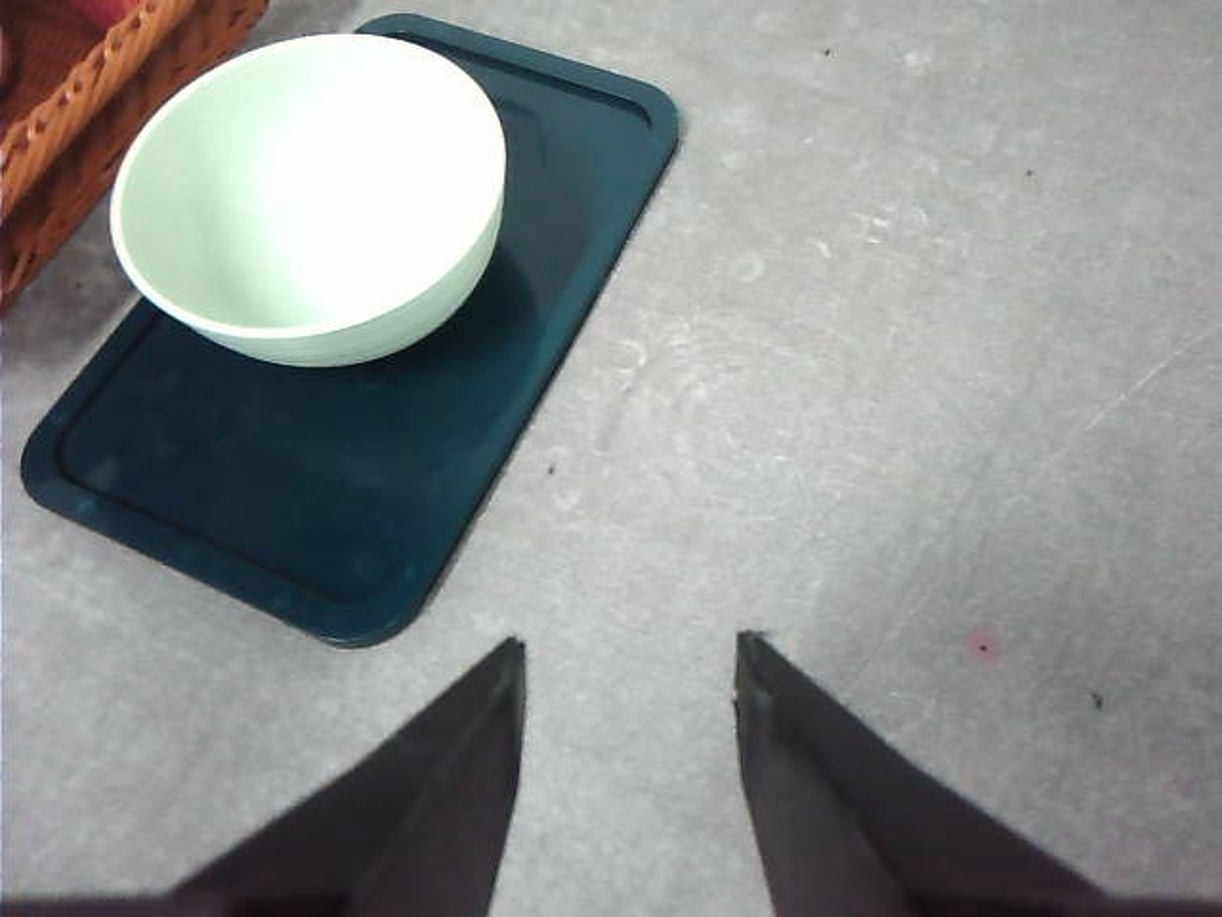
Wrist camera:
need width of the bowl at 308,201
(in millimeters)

For the bowl at 308,201, the width is 125 mm.

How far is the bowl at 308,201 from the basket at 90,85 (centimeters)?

Going straight from the bowl at 308,201 to the basket at 90,85 covers 8.0 cm.

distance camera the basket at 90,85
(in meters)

The z-distance from the camera to the basket at 90,85 is 0.306 m.

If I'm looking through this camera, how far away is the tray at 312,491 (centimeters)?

The z-distance from the camera to the tray at 312,491 is 31.0 cm.

